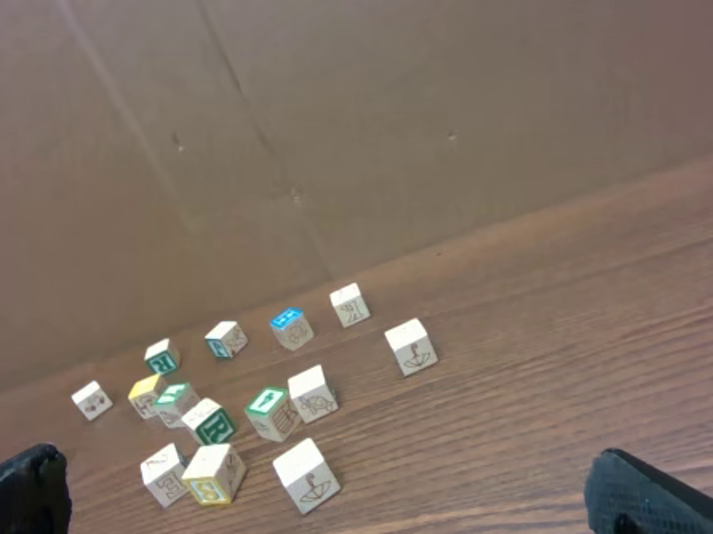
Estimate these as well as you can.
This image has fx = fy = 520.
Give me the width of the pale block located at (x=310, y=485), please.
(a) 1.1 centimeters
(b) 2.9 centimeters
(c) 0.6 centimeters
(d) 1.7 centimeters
b
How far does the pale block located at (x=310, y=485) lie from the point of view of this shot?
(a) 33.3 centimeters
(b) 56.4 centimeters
a
